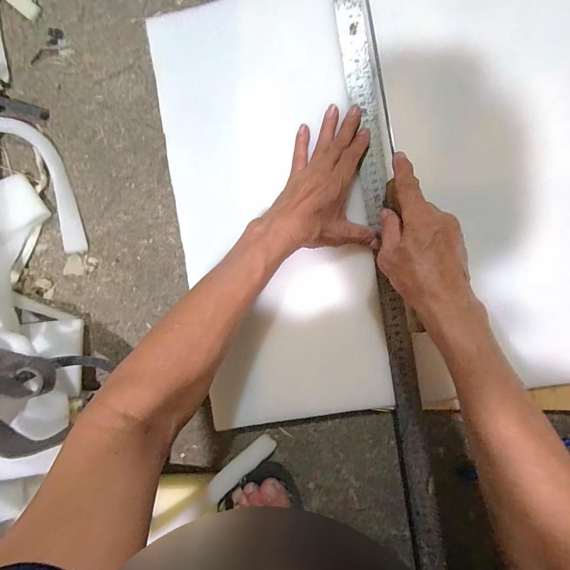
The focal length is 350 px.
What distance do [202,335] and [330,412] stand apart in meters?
0.217

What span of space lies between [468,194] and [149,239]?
1.327 feet

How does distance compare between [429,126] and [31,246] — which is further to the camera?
[31,246]

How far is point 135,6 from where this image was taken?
0.443 m

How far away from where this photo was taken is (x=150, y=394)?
10.69 inches

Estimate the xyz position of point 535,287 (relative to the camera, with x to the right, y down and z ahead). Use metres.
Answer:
(0.291, 0.002, 0.400)

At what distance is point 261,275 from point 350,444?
0.269m

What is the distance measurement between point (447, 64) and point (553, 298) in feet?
0.965

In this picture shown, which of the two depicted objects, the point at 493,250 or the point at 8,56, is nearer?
the point at 493,250

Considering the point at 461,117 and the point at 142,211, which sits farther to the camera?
the point at 142,211

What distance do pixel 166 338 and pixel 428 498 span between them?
0.367 metres

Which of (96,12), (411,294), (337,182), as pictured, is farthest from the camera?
(96,12)

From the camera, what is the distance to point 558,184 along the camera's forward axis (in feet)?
1.258

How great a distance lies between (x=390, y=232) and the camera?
0.335 meters

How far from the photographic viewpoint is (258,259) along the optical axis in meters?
0.342

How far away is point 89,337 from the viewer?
49.0 cm

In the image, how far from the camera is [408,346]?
41.2 cm

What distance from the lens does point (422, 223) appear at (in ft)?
0.997

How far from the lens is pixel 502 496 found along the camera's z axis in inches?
10.22

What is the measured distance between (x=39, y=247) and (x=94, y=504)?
39.5 centimetres

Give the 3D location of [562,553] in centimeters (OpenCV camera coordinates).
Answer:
(17.9, 17.3, 23.0)

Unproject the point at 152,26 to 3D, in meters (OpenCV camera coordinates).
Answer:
(-0.162, -0.319, 0.420)

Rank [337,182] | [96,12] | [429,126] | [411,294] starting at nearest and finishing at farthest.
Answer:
[411,294]
[337,182]
[429,126]
[96,12]
